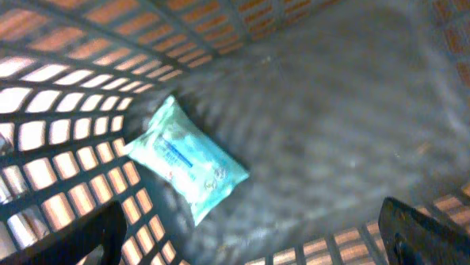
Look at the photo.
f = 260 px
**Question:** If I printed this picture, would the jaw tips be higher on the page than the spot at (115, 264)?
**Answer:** Yes.

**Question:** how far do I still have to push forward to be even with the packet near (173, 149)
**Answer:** Around 161 mm to go.

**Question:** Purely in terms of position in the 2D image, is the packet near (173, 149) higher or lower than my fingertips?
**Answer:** In the 2D image, the packet near (173, 149) appears higher than the fingertips.

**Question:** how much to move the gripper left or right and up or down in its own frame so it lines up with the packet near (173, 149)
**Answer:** Go 86 mm to the left and 73 mm down.

